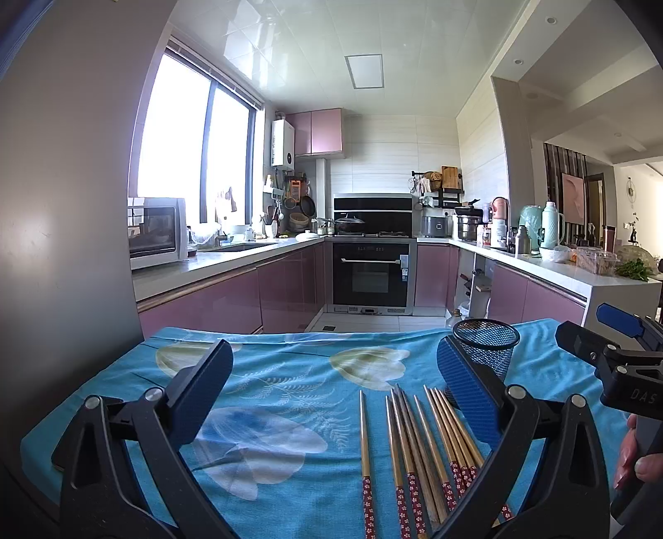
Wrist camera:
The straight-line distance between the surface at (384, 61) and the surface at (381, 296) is 221.6 centimetres.
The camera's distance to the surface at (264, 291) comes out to 130.7 centimetres.
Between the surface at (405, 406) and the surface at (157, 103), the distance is 181.3 centimetres.
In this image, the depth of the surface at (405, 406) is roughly 27.5 centimetres.
